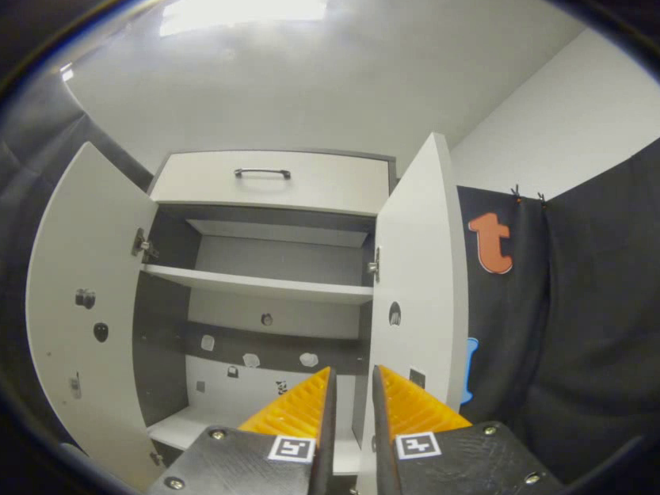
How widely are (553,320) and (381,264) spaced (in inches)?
34.70

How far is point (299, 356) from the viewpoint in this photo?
2.077 feet

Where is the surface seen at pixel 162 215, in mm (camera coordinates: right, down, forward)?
(-390, -90, 499)

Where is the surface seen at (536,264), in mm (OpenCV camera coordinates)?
(824, 63, 787)

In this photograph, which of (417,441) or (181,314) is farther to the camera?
(181,314)

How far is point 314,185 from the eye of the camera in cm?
49.3

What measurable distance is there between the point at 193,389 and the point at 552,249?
1465mm

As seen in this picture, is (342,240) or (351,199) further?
(342,240)

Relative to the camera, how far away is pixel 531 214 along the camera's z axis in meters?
0.876

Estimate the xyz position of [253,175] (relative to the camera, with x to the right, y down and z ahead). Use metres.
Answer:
(-0.160, -0.169, 0.495)

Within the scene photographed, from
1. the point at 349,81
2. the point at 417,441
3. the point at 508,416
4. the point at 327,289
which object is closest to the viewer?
the point at 417,441

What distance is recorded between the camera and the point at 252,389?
59.0 cm

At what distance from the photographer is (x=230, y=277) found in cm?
44.8

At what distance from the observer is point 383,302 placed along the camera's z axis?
36.8cm

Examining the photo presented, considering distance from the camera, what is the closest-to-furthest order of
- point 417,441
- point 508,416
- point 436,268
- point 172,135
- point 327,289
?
point 417,441 < point 436,268 < point 327,289 < point 508,416 < point 172,135

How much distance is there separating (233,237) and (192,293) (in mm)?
230

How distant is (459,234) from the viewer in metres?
0.194

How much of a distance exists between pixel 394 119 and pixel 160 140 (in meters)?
2.231

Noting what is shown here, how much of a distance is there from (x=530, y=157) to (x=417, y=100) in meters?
0.989

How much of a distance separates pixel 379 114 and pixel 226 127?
1.331 meters

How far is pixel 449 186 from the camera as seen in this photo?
0.693 ft

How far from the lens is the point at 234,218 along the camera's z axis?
0.528 metres

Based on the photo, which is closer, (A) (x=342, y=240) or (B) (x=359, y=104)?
(A) (x=342, y=240)
